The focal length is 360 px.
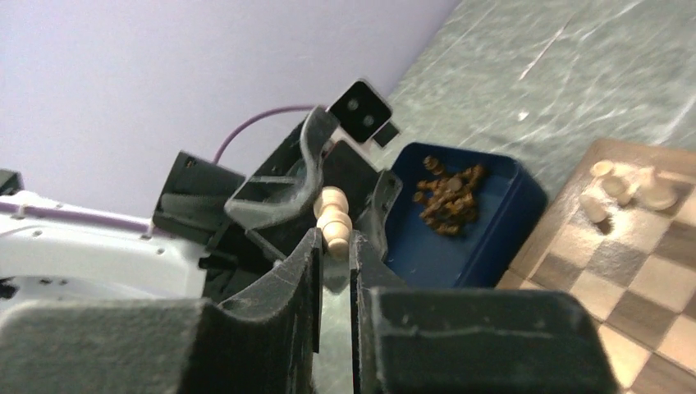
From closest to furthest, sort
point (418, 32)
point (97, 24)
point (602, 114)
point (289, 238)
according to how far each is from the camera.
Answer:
point (289, 238) → point (602, 114) → point (97, 24) → point (418, 32)

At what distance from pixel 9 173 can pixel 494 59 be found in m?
0.586

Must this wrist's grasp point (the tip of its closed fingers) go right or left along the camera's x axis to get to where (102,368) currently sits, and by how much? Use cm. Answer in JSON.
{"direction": "left", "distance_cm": 1.6}

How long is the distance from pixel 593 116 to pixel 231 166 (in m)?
0.570

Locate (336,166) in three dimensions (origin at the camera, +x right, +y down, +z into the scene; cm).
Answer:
(-1.3, -2.1, 25.9)

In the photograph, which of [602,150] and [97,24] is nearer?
[602,150]

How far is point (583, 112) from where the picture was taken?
369 millimetres

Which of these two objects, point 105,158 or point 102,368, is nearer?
point 102,368

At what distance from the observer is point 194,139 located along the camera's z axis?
632 millimetres

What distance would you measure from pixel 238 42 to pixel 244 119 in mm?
131

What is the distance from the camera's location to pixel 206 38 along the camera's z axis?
22.87 inches

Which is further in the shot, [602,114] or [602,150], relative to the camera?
[602,114]

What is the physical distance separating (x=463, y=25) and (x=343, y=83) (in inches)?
9.41

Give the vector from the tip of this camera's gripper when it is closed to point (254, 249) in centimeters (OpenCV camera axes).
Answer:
(-8.5, 3.0, 17.5)

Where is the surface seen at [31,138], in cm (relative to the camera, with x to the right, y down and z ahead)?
(-50.0, -8.8, 54.5)

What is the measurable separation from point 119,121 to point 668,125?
71.6 centimetres

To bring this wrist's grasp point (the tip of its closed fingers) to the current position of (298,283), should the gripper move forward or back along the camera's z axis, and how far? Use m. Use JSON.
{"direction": "back", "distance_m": 0.060}

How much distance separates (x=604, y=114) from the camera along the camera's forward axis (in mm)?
352

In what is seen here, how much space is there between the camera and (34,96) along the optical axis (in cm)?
52.8

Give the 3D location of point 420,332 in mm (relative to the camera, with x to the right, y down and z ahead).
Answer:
(6, 12, 32)

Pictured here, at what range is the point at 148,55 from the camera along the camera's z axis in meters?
0.561

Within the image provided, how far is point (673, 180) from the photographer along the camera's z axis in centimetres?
26.0

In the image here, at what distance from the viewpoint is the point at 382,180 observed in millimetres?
265

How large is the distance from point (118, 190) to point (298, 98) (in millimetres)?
357

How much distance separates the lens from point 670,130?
0.301m

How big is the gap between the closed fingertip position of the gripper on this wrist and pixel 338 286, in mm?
82

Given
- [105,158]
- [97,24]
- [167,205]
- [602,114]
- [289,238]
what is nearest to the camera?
[289,238]
